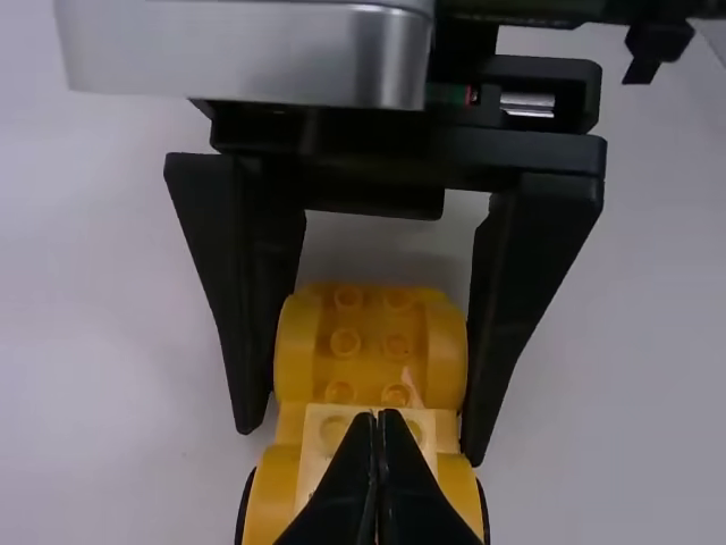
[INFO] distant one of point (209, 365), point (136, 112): point (136, 112)
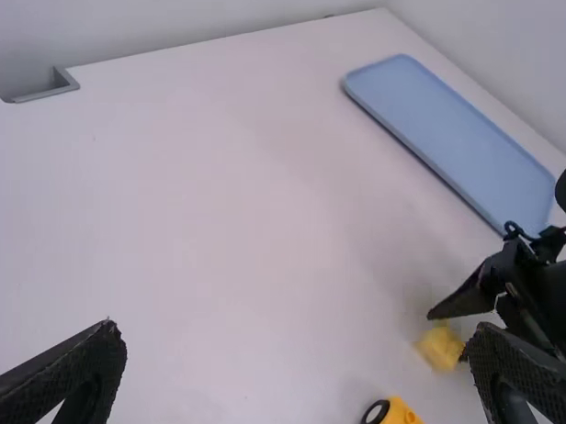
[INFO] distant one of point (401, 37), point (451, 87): point (401, 37)
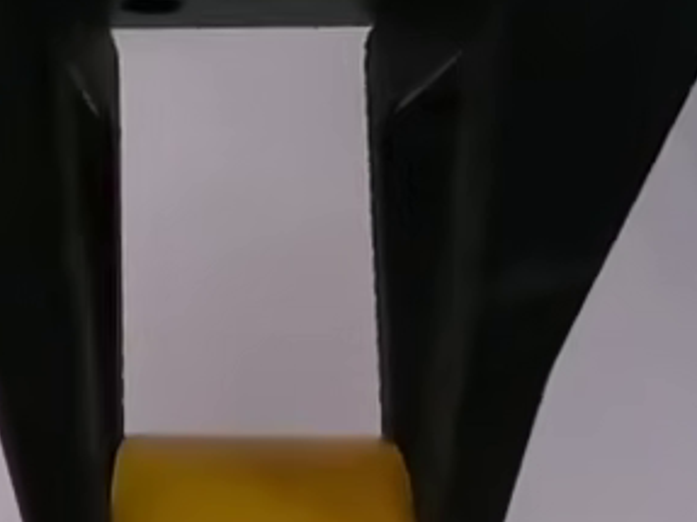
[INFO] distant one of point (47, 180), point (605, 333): point (605, 333)
